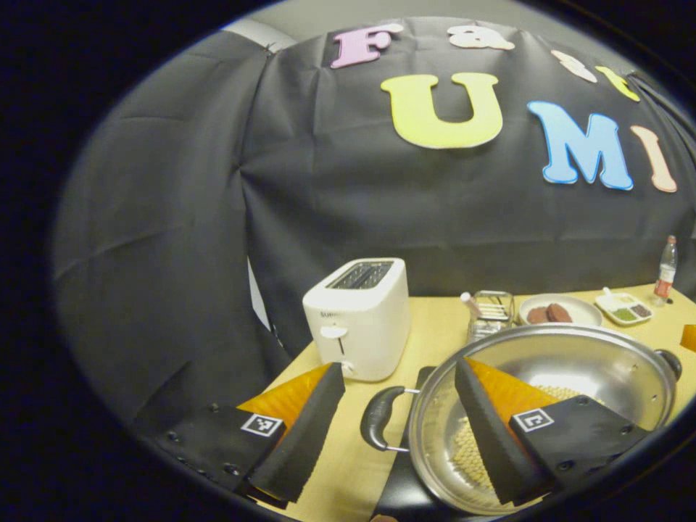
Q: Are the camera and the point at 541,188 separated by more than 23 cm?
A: yes
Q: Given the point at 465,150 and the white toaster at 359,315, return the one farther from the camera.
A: the point at 465,150
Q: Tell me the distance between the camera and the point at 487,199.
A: 51.1 cm
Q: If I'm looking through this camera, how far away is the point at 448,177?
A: 53.6 cm
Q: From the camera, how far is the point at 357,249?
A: 67.8 cm
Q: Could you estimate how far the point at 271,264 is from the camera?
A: 78.9 cm
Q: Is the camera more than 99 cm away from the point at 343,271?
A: no
